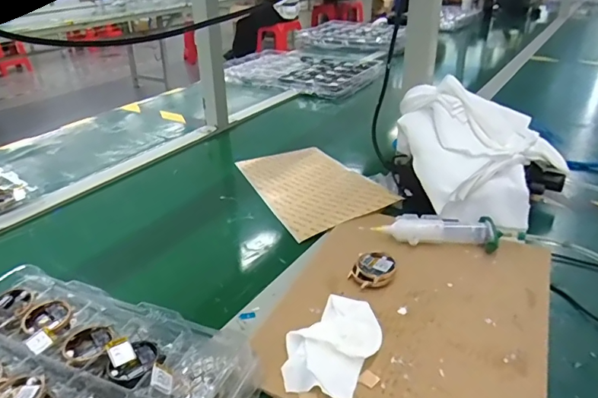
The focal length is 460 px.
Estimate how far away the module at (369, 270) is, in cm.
52.2
